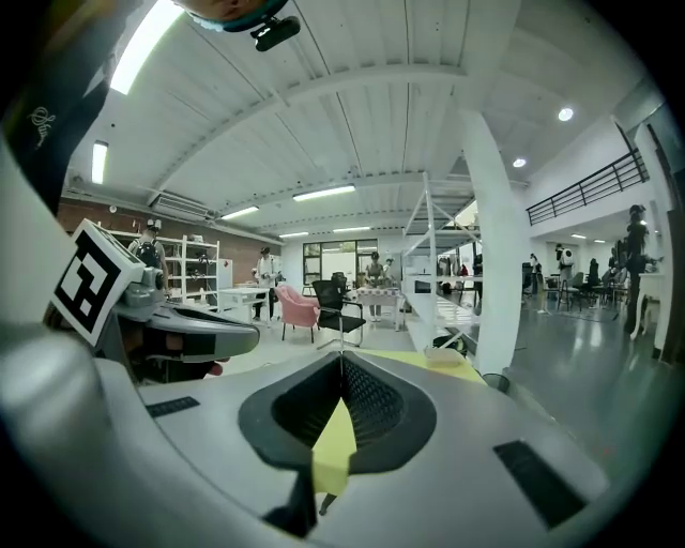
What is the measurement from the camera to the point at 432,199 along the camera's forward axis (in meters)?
1.516

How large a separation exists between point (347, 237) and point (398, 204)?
1935mm

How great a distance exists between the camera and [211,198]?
3.083m

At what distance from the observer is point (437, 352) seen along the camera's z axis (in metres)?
0.645

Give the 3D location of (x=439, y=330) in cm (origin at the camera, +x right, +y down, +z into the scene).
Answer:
(150.3, 87.3, 217.1)

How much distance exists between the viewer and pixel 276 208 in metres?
4.148

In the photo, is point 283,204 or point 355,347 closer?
point 355,347

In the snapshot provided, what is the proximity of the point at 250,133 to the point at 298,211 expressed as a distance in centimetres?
286.1

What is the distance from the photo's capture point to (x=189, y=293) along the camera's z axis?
10.478 ft

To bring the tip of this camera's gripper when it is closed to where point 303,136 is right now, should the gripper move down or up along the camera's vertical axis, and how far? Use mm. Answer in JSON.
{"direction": "up", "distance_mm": 1904}

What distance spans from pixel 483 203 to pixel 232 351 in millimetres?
1683

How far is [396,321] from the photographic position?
9.351 feet

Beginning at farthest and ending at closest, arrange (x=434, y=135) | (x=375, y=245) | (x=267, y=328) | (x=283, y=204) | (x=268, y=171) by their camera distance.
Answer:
(x=375, y=245), (x=283, y=204), (x=267, y=328), (x=268, y=171), (x=434, y=135)

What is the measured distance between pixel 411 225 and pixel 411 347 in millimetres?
1889

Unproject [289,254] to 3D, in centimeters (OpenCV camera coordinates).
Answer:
(-178.2, -65.5, 547.1)

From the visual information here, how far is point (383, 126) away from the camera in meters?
1.604

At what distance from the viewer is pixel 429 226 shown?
1.291 meters

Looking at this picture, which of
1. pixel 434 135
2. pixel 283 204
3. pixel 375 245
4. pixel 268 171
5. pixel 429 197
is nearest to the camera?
pixel 429 197

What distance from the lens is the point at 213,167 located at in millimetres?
2079

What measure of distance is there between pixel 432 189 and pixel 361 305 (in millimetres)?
1667

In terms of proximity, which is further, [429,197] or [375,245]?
[375,245]

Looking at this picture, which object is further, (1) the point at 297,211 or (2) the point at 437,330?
(1) the point at 297,211

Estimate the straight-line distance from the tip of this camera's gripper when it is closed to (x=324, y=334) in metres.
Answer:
2.874

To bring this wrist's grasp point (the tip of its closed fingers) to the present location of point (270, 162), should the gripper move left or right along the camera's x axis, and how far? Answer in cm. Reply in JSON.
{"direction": "left", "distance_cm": 116.5}

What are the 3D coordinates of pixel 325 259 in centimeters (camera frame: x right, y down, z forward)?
(-48.9, -44.3, 529.9)

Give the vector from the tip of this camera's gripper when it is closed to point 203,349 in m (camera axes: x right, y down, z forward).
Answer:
(-0.111, 0.013, 0.000)

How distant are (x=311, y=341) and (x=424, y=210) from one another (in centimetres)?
244.8
